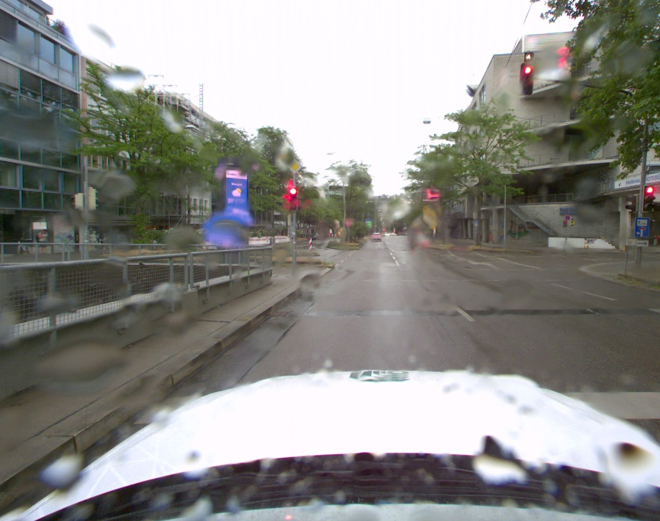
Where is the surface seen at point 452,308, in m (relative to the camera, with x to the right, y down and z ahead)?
(2.66, 1.01, 7.50)

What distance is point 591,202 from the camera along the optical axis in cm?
3358

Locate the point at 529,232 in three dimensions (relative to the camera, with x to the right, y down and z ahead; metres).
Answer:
(23.47, -3.15, 39.35)

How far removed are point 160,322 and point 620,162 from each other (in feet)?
56.2

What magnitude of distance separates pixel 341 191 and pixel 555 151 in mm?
26702

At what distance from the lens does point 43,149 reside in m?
27.6

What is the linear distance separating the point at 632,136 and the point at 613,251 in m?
21.2

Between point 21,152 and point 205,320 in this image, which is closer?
point 205,320

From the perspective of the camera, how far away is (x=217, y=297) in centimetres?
756

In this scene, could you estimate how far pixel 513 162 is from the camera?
113ft

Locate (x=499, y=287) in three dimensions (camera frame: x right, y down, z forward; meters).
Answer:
(5.04, 0.79, 10.14)

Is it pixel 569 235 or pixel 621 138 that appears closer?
pixel 621 138

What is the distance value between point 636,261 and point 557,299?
1602 centimetres

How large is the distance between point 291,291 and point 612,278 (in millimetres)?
10586

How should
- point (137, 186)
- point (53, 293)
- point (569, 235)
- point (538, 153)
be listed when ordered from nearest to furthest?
point (53, 293)
point (137, 186)
point (569, 235)
point (538, 153)

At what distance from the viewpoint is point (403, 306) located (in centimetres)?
774

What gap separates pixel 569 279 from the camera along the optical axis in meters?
11.4

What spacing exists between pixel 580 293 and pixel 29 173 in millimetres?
38383

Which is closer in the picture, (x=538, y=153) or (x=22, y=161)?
(x=22, y=161)

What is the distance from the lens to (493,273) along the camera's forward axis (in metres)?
13.9

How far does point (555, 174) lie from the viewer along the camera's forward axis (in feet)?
128

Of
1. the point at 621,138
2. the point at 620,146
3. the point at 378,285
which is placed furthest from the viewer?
the point at 620,146

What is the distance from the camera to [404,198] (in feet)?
134
